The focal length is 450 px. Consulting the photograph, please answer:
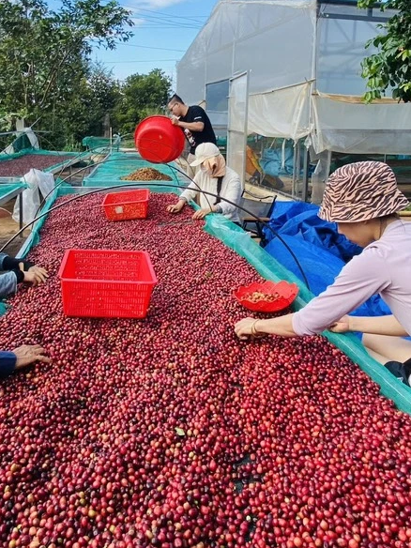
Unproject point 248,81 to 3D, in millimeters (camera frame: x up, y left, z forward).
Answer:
(3870, -827, 8456)

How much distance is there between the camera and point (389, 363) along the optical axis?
237cm

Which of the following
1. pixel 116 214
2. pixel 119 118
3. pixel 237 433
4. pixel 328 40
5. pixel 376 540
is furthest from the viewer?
pixel 119 118

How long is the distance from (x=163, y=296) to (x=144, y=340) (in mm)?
471

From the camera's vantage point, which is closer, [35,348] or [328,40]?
[35,348]

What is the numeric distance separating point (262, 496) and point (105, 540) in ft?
1.37

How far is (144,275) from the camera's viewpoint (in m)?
2.52

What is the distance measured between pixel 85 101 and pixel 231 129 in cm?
831

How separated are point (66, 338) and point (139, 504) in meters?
0.86

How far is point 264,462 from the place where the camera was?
151 cm

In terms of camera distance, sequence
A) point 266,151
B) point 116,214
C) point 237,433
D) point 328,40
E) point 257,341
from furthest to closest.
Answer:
point 266,151
point 328,40
point 116,214
point 257,341
point 237,433

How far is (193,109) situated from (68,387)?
3.74 m

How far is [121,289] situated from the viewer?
7.00ft

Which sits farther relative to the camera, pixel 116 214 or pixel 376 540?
pixel 116 214

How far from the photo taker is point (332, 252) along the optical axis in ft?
15.5

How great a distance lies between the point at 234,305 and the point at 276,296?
22 centimetres

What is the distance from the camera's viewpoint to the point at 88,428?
158 cm

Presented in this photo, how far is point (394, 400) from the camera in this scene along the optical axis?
5.98ft

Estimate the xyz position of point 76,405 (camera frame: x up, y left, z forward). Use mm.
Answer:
(-421, 454, 1655)

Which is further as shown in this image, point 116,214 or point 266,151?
point 266,151

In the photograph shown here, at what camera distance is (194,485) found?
139 centimetres

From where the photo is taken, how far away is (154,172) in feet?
22.9

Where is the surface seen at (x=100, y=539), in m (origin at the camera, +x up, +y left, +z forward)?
(-0.60, 0.26, 1.23)
